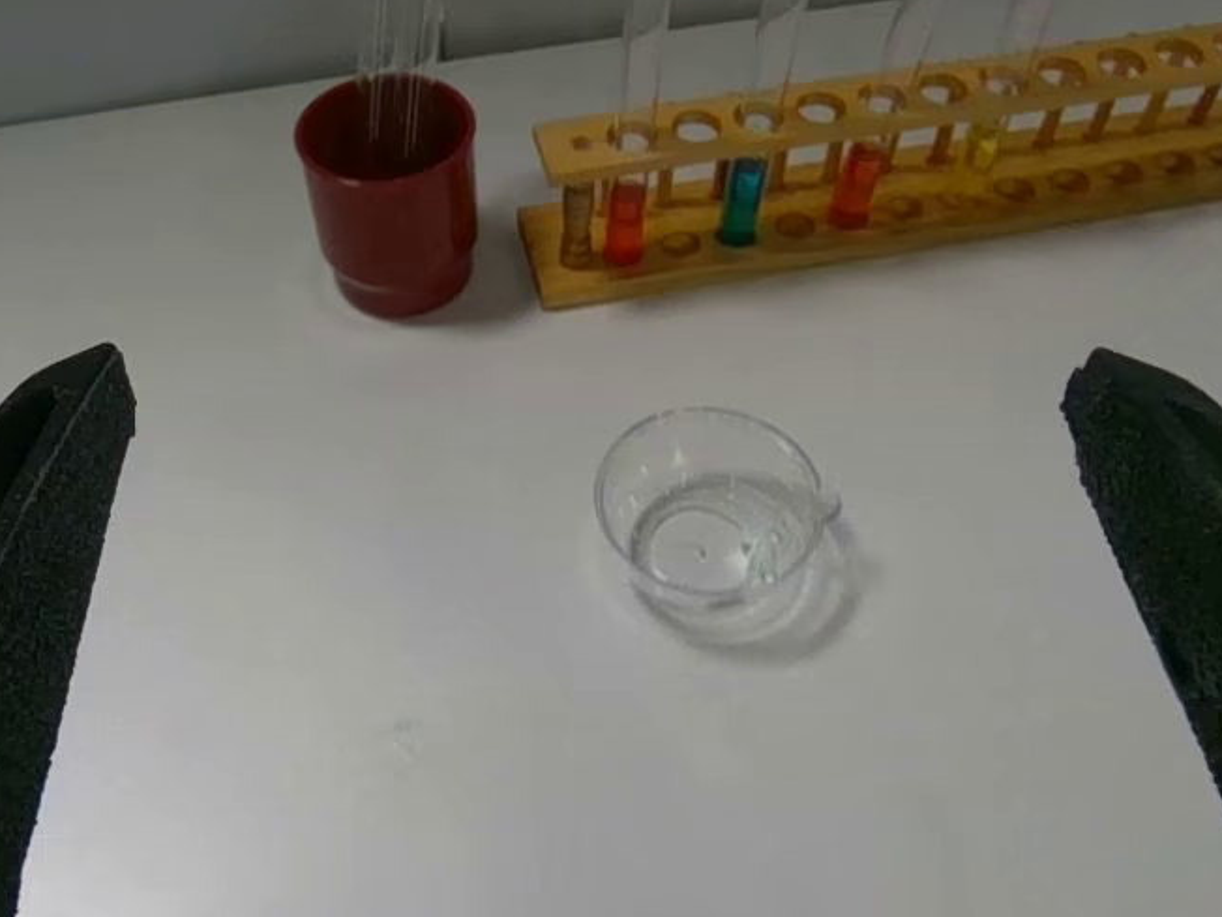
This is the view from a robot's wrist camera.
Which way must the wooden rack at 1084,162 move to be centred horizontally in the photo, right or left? left
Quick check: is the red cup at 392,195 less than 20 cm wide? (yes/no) yes
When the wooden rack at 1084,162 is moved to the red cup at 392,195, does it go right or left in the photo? left
